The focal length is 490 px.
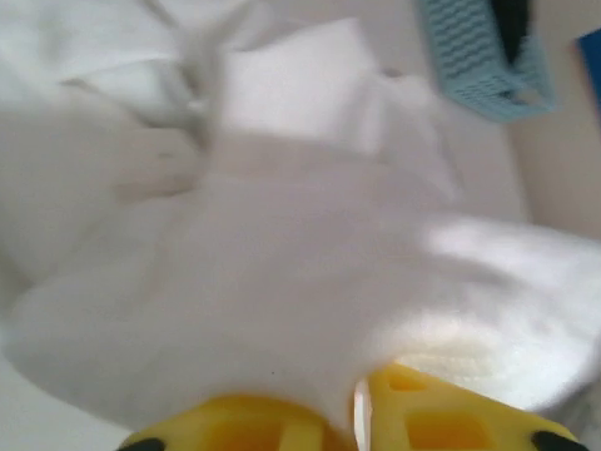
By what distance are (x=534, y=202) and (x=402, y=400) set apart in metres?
0.761

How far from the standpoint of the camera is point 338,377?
3.12 inches

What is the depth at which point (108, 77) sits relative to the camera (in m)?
0.223

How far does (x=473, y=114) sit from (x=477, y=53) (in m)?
0.120

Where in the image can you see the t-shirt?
(289, 264)

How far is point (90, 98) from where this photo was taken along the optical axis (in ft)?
0.719

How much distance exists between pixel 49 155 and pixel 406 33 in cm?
46.8

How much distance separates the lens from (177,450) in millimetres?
65

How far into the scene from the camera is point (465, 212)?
547 millimetres

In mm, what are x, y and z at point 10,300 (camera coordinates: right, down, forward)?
(-110, 28, 197)

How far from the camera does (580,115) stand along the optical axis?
69.7 centimetres

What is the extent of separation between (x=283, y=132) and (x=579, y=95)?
2.117ft

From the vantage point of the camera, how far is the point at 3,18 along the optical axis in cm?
20.2

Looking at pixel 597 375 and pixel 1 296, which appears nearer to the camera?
pixel 1 296

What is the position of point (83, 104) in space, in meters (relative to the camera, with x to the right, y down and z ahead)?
(-0.093, -0.052, 0.216)

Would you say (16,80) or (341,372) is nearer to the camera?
(341,372)

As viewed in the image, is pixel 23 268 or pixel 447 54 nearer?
pixel 23 268

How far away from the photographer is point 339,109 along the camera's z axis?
0.248 meters
